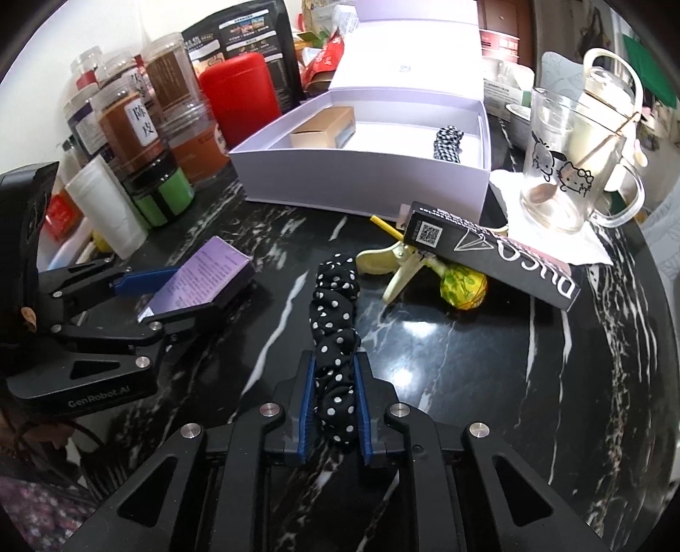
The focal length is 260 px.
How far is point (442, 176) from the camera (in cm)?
14.4
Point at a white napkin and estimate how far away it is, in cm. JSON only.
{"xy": [556, 244], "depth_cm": 15.1}
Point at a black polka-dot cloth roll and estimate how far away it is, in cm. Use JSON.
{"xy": [331, 307], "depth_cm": 12.8}
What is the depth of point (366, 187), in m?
0.180
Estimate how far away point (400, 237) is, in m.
0.137
